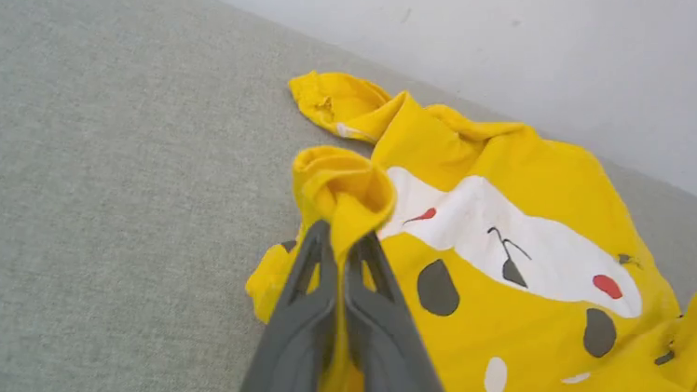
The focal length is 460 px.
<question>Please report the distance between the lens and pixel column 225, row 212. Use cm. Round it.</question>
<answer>24 cm</answer>
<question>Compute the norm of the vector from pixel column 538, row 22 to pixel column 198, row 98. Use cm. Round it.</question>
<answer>43 cm</answer>
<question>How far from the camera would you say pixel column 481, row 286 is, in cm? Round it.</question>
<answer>27 cm</answer>
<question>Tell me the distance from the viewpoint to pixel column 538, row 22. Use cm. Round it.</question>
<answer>53 cm</answer>
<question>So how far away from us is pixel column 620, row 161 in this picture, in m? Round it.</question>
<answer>0.71 m</answer>
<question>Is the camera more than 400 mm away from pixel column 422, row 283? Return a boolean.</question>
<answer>False</answer>
